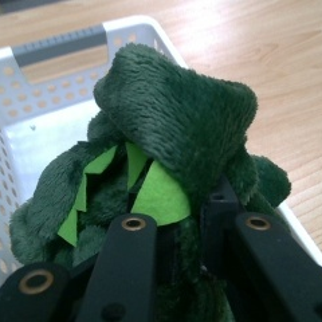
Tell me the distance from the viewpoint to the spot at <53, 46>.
Close to 24.0 centimeters.
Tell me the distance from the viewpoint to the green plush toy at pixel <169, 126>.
Close to 8.4 centimeters.
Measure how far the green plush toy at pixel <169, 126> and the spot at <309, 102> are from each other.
They're about 29.1 centimeters apart.
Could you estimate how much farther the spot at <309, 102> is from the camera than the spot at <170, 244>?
24.1 centimeters behind.
